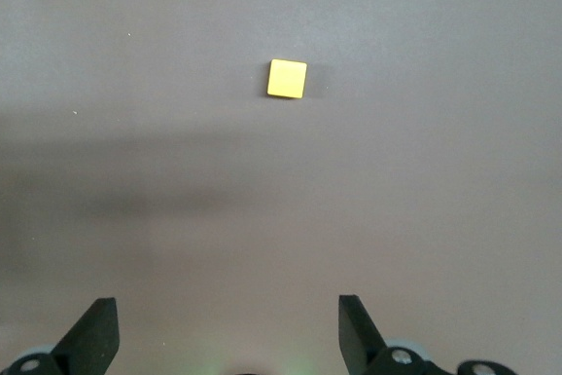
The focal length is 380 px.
Operator: Relative to the gripper, how far over to the left or right is the yellow block?
Robot: Right by 6.2 cm
Operator: Measured only along the gripper's pointing direction, how far away from the fingertips is the yellow block?
Robot: 39.5 cm
